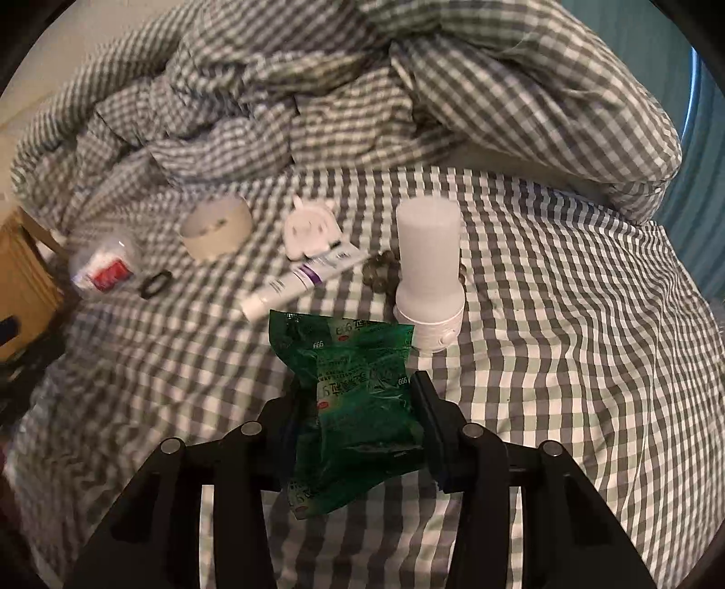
Work out how far the spot at (458,131) is from the camera's viewpoint.

About 23.2 centimeters.

please estimate depth for the spot at (266,161)

About 33.3 centimeters.

What depth would a depth sensor at the camera report for the spot at (381,350)?

About 11.5 centimeters.

Is the spot at (518,412) in front of the spot at (425,90), as seen from the camera?

Yes.

How far into the scene is the spot at (429,488), counting from the camera?

About 12.7 centimeters.

